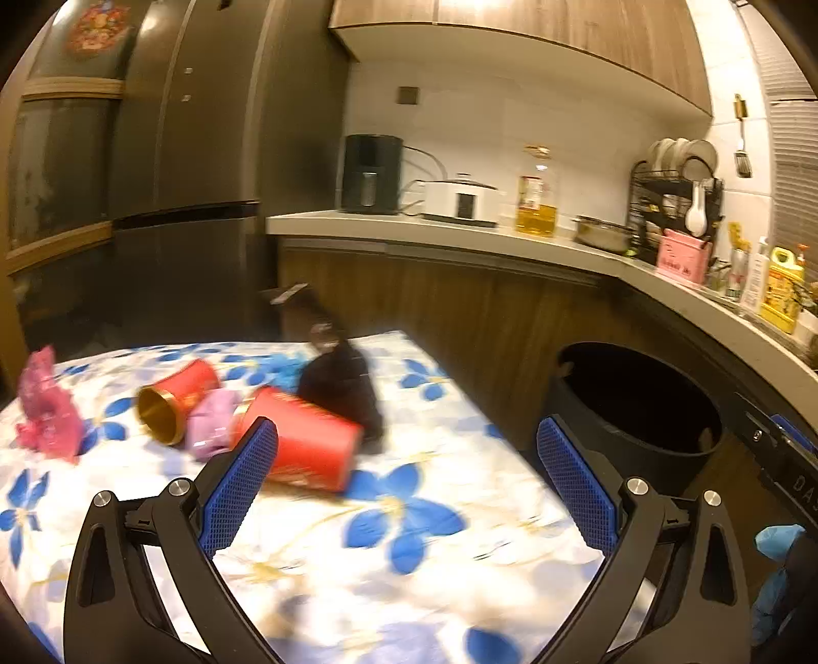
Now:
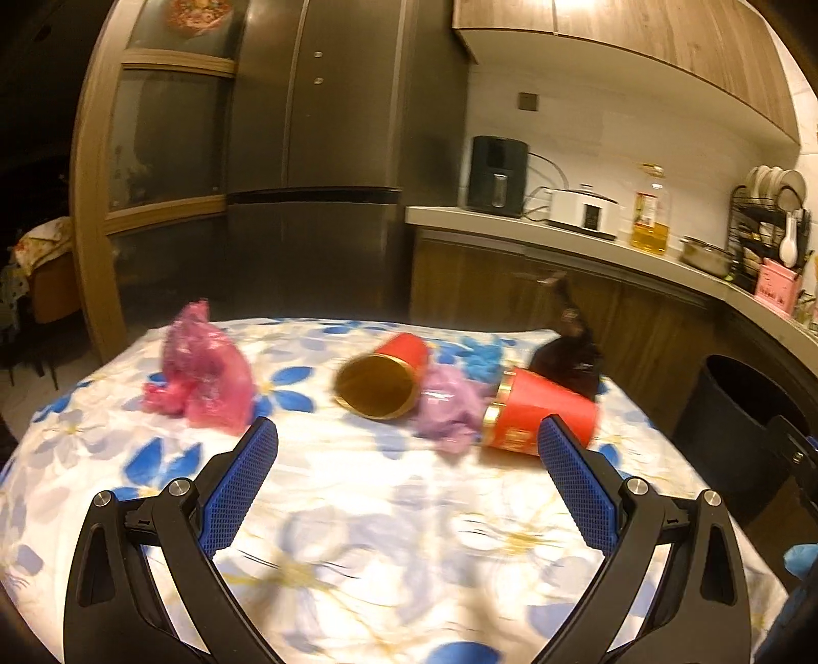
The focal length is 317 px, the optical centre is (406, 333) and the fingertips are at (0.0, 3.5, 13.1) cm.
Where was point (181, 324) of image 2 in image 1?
[27, 371]
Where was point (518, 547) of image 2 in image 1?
[261, 576]
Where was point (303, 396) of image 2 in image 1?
[121, 425]
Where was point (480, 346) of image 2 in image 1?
[288, 361]
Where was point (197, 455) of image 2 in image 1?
[46, 481]
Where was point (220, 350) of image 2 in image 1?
[48, 392]
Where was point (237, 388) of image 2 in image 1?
[65, 424]
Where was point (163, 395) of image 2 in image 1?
[27, 433]
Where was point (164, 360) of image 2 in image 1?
[22, 404]
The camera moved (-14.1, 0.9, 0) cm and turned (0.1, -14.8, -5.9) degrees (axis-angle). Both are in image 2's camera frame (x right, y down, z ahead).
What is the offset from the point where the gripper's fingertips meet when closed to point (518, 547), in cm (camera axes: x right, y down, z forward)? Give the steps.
Match in image 1: (261, 576)
Lens distortion: too large to triangulate
Estimated depth ≈ 16.0 cm
Right of the camera ≈ 7.1 cm
Down from the camera ≈ 13.7 cm
From the fingertips = (right, down, depth) − fingertips = (7.1, 13.7, 16.0) − (0.0, 3.5, 13.1) = (7.1, 10.2, 2.9) cm
Between the fingers? no
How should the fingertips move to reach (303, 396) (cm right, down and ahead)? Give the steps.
Match in image 1: (121, 425)
Lens distortion: too large to triangulate
Estimated depth ≈ 28.6 cm
Right of the camera ≈ -9.9 cm
Down from the camera ≈ 5.9 cm
From the fingertips = (right, down, depth) − fingertips = (-9.9, 5.9, 28.6) − (0.0, 3.5, 13.1) = (-9.9, 2.4, 15.5) cm
Between the fingers? no
